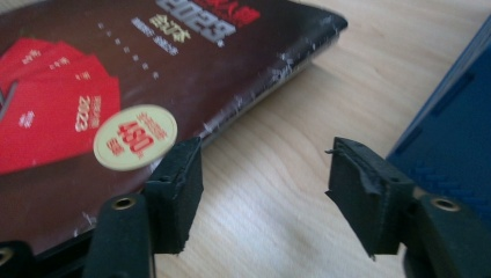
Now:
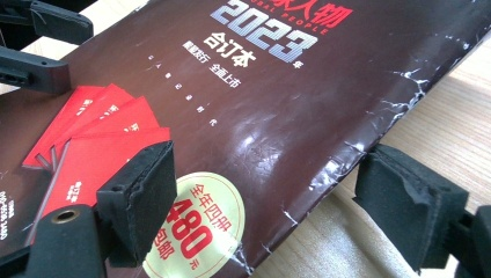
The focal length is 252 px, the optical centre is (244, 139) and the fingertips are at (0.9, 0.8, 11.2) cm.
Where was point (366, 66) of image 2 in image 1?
[262, 50]
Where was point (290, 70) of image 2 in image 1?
[214, 46]
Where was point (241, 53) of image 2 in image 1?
[179, 32]
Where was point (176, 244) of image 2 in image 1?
[126, 147]
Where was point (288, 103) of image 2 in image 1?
[211, 67]
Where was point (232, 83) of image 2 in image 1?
[171, 52]
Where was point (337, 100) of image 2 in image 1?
[242, 67]
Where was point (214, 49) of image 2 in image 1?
[158, 26]
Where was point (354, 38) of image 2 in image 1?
[259, 31]
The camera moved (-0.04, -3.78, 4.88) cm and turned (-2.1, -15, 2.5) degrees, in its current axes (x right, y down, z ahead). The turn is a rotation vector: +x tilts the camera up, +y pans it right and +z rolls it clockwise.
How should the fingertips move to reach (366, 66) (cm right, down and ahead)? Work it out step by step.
Same point in image 1: (262, 50)
Lens distortion: small
Without the rotation = (262, 50) rotated by (2.1, 15, -2.5) degrees = (327, 32)
Shift in x = 327 - 366 = -39 px
Pixels from centre = 327 - 244 = 83 px
Depth = (focal length * move right - pixels from centre * move ahead) / shift = (252 * (-0.04) - 83 * 4.88) / (-39) = (-10.08 - 405.04) / (-39) = -415.12 / (-39) = 10.6 cm
Right of the camera = (x - centre x) * depth / focal length = (366 - 244) * 10.6 / 252 = 5.1 cm
Down from the camera = (y - centre y) * depth / focal length = (66 - 139) * 10.6 / 252 = -3.1 cm
Offset = (right, down, depth) - fingertips = (5.1, -3.1, 10.6) - (0.9, 0.8, 11.2) = (4.2, -3.9, -0.6) cm
Between the fingers? no
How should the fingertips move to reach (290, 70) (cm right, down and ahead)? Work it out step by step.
Same point in image 1: (214, 46)
Lens distortion: small
Without the rotation = (214, 46) rotated by (2.1, 15, -2.5) degrees = (276, 35)
Shift in y = 35 - 70 = -35 px
Pixels from centre = 35 - 139 = -104 px
Depth = (focal length * move down - pixels from centre * move ahead) / shift = (252 * (-3.78) - (-104) * 4.88) / (-35) = (-952.56 - (-507.52)) / (-35) = -445.04 / (-35) = 12.7 cm
Right of the camera = (x - centre x) * depth / focal length = (290 - 244) * 12.7 / 252 = 2.3 cm
Down from the camera = (y - centre y) * depth / focal length = (70 - 139) * 12.7 / 252 = -3.5 cm
Offset = (right, down, depth) - fingertips = (2.3, -3.5, 12.7) - (0.9, 0.8, 11.2) = (1.4, -4.3, 1.5) cm
Between the fingers? no
